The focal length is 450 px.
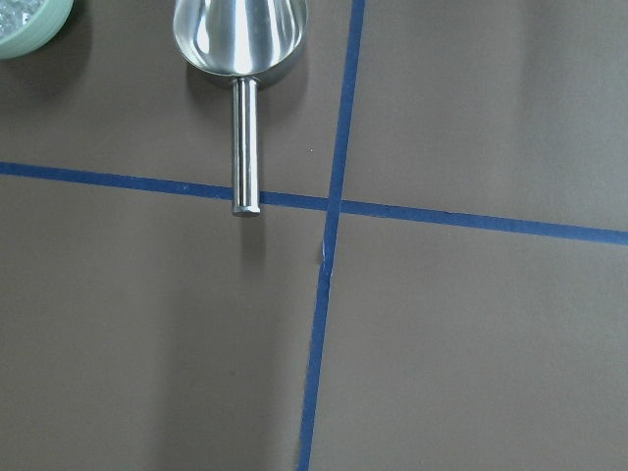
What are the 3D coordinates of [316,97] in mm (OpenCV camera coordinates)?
(1, -107, 357)

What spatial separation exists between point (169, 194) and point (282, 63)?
0.440 ft

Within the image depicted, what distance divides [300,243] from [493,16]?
0.23 m

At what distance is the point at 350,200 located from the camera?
0.35 meters

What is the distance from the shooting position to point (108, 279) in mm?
356

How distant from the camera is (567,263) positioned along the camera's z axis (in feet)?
1.13

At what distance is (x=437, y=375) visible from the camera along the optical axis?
344 mm

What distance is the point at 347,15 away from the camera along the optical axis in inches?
14.13

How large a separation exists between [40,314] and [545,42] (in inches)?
17.67

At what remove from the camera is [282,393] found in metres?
0.35

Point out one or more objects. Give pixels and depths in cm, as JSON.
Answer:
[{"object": "metal scoop", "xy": [240, 29], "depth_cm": 33.7}]

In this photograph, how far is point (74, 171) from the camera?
361 mm

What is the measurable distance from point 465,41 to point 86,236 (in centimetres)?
33.5

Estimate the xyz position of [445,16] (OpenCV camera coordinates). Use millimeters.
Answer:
(103, -171, 356)

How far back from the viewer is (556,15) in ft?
1.16
